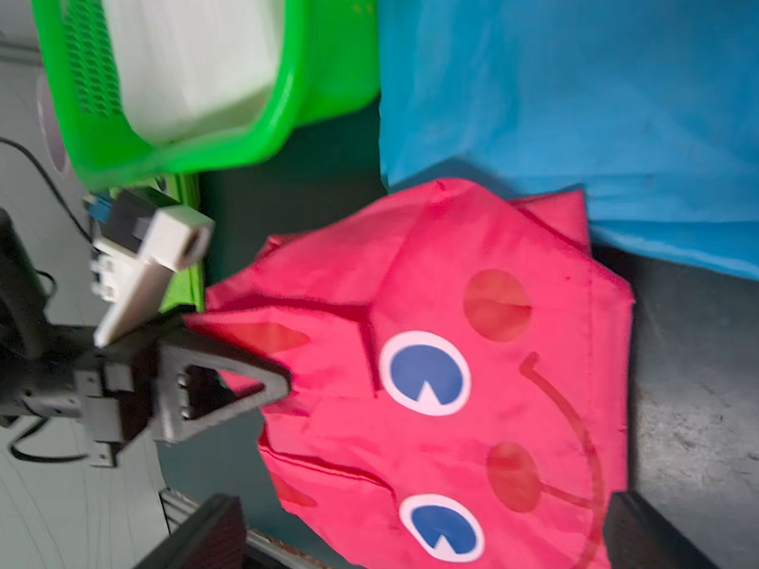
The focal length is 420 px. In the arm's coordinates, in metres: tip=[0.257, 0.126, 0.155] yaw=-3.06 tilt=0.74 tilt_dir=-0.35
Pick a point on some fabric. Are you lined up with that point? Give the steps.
Fabric: pixel (442, 318)
Where the gripper would land if it went straight down: (589, 365)
Error right in the picture ≈ -0.069 m
Error up in the picture ≈ 0.015 m
Picture right, in the arm's axes = (cos(yaw), sin(yaw)) = (cos(-3.06), sin(-3.06)) = (-0.997, -0.082)
Picture up, in the arm's axes = (-sin(yaw), cos(yaw)) = (0.082, -0.997)
Move = error right · picture right + error up · picture up = -0.069 · (-0.997, -0.082) + 0.015 · (0.082, -0.997) = (0.070, -0.009) m
New position = tip + move = (0.257, 0.126) + (0.070, -0.009) = (0.327, 0.117) m
Distance to move = √(0.070² + (-0.009)²) = 0.071 m
Lined up (within 0.02 m)? 0.071 ≥ 0.02, so no
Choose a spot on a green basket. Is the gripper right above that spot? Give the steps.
Green basket: pixel (327, 84)
Where the gripper would land if it went straight down: (589, 365)
Error right in the picture ≈ -0.121 m
Error up in the picture ≈ 0.125 m
Picture right, in the arm's axes = (cos(yaw), sin(yaw)) = (cos(-3.06), sin(-3.06)) = (-0.997, -0.082)
Picture up, in the arm's axes = (-sin(yaw), cos(yaw)) = (0.082, -0.997)
Move = error right · picture right + error up · picture up = -0.121 · (-0.997, -0.082) + 0.125 · (0.082, -0.997) = (0.131, -0.115) m
New position = tip + move = (0.257, 0.126) + (0.131, -0.115) = (0.388, 0.011) m
Distance to move = √(0.131² + (-0.115)²) = 0.174 m
Lined up (within 0.02 m)? 0.174 ≥ 0.02, so no
